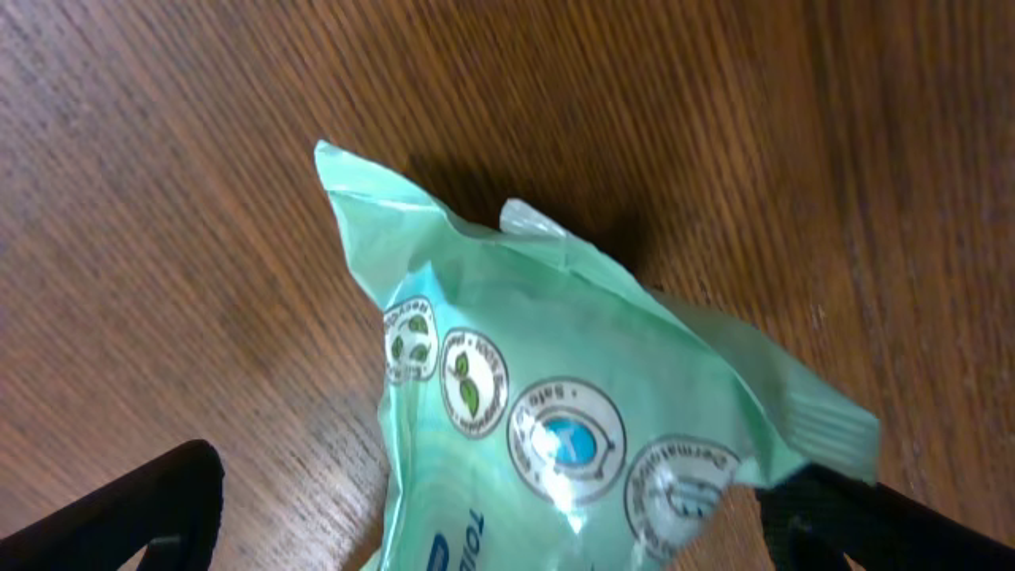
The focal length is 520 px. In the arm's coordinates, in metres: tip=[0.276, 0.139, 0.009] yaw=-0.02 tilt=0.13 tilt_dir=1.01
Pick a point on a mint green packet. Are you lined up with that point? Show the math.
Mint green packet: pixel (590, 402)
Spot straight below the gripper: (497, 403)
Error right in the image: about 0.009 m
Error up in the image: about 0.030 m
Image right, in the arm's axes = (cos(yaw), sin(yaw)) = (cos(-0.02), sin(-0.02)) = (1.000, -0.020)
Image up, in the arm's axes = (-sin(yaw), cos(yaw)) = (0.020, 1.000)
Move = error right * image right + error up * image up = 0.009 * (1.000, -0.020) + 0.030 * (0.020, 1.000) = (0.010, 0.030) m
Goal = tip + move = (0.276, 0.139) + (0.010, 0.030) = (0.286, 0.169) m
Distance to move = sqrt(0.010^2 + 0.030^2) = 0.032 m
Lined up (within 0.02 m)? 0.032 >= 0.02, so no
